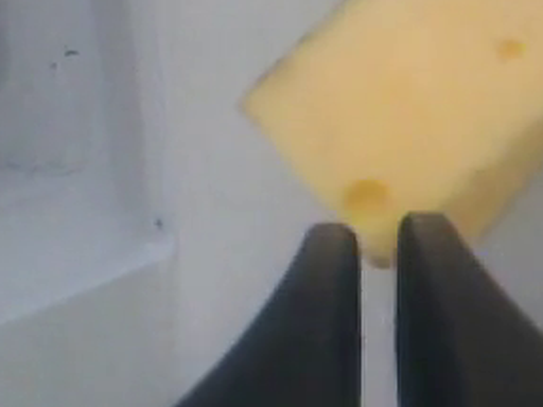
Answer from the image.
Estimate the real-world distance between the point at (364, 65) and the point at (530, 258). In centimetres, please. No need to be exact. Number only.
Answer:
6
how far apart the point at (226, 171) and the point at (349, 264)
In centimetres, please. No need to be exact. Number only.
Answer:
11
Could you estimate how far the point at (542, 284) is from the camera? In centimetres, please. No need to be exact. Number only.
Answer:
16
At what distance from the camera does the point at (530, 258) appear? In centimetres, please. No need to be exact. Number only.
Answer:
17
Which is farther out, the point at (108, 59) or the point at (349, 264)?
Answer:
point at (108, 59)
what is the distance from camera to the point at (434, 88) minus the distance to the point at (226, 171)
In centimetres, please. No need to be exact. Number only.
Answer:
-9
